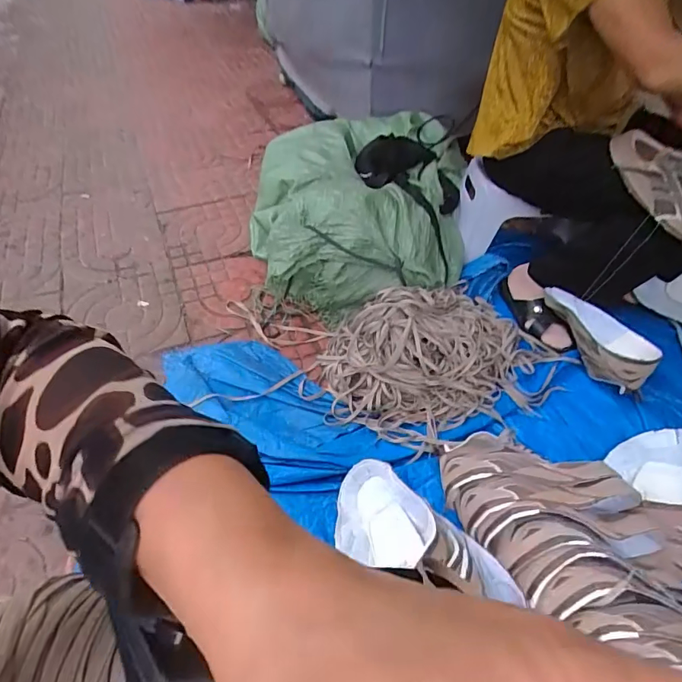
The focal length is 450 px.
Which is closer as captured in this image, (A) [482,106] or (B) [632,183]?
(B) [632,183]

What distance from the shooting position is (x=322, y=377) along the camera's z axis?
937mm

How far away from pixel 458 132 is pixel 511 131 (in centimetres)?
20.4

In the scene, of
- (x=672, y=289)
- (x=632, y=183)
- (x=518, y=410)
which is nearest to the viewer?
(x=632, y=183)

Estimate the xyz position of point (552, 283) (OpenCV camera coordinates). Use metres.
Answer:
(0.474, -0.128, 1.016)

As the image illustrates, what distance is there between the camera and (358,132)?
4.108 ft

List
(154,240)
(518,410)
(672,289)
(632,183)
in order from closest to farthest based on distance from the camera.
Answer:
1. (632,183)
2. (518,410)
3. (672,289)
4. (154,240)

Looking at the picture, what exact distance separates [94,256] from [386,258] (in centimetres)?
77.2

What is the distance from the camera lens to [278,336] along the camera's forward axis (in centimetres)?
101.6

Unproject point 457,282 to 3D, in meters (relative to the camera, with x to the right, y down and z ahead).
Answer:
(0.273, -0.138, 1.064)

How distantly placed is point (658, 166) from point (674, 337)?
1.430ft

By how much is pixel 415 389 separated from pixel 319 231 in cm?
38.7

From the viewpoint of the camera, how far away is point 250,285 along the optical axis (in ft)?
3.722

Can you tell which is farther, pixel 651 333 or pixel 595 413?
pixel 651 333

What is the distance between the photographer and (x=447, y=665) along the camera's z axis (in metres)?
0.090

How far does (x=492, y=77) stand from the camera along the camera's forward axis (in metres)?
0.871

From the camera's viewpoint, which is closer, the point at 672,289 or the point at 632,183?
the point at 632,183

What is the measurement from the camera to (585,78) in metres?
0.741

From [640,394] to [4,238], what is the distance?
1.666 metres

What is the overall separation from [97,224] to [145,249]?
0.187 m

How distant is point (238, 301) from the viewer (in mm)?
1089

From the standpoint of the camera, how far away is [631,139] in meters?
0.797

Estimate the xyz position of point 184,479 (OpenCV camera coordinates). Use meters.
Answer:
(-0.051, 0.045, 0.149)
